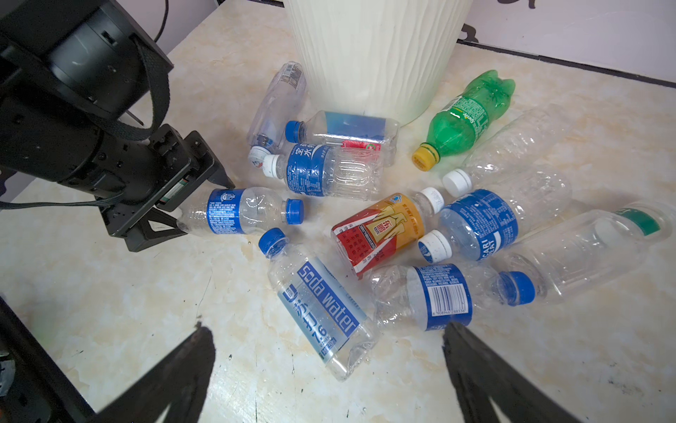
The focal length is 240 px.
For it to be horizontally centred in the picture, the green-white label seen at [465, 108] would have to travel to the left.
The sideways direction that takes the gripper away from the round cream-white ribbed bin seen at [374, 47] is left.
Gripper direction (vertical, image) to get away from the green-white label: down.
